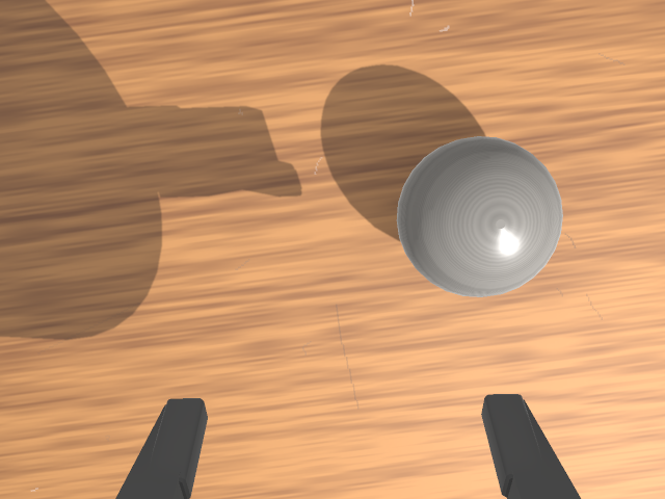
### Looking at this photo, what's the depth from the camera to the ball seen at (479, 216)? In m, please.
0.132 m

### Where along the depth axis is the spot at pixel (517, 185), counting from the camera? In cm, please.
13.3 cm

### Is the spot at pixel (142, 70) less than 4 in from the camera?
No

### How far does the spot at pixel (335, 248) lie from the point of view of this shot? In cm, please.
17.6 cm

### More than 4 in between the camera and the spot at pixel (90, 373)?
Yes

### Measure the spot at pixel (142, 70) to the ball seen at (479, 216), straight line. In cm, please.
10.8 cm

